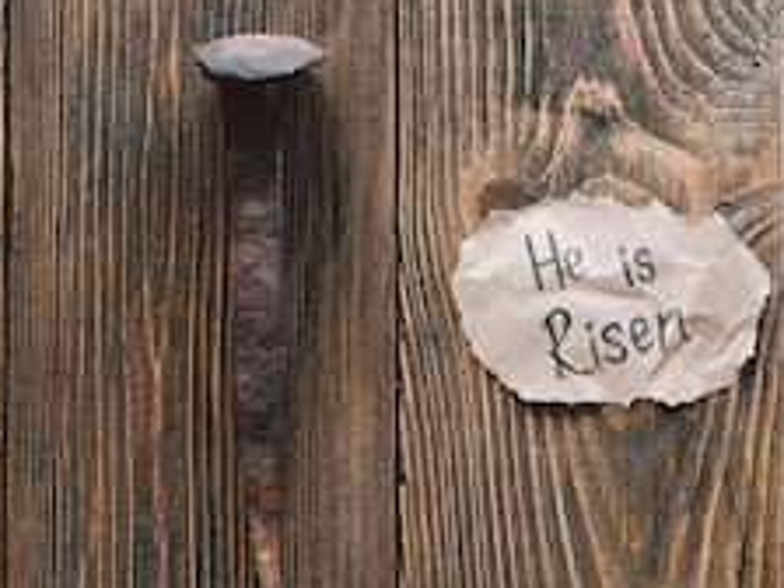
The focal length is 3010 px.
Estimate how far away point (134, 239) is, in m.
0.718
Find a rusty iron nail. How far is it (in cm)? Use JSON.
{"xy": [260, 278], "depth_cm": 70.4}
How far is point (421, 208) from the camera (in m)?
0.717
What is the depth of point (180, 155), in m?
0.719
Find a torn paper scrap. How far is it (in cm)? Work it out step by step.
Position in the image: (610, 302)
Opposite edges: (456, 292), (761, 309)
Size in the image = √((761 − 456)² + (309 − 292)²) = 305 px
True size ≈ 7.2 cm
Depth = focal length × true size ÷ size in the image = 3010 × 7.2 ÷ 305 = 71.1 cm
